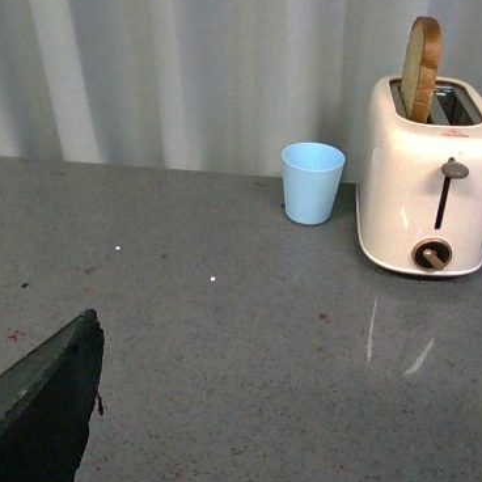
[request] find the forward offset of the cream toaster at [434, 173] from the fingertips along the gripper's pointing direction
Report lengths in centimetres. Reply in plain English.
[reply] For the fingertips to be even with the cream toaster at [434, 173], the arm must advance 36.7 centimetres.
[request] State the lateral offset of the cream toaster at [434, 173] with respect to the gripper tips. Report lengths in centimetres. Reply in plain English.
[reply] The lateral move that lines the hand up with the cream toaster at [434, 173] is 14.6 centimetres right.
